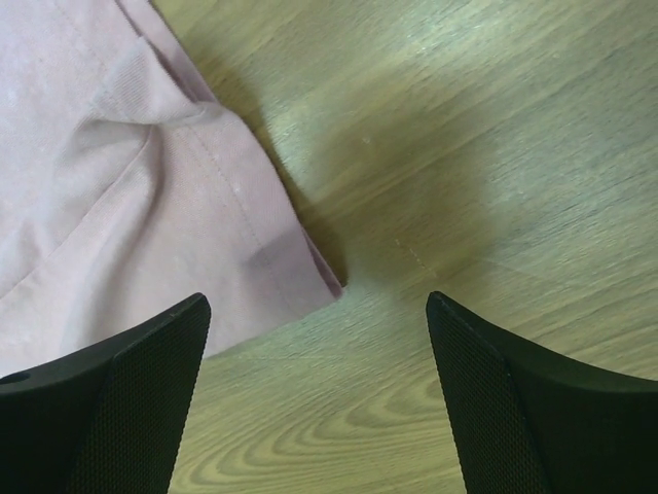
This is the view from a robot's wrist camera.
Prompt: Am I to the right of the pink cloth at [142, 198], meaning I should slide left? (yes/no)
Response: Yes.

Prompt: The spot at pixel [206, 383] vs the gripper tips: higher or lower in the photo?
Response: Lower.

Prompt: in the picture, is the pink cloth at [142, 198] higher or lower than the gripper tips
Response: Higher.

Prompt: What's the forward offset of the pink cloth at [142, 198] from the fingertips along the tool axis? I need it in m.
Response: Approximately 0.045m.

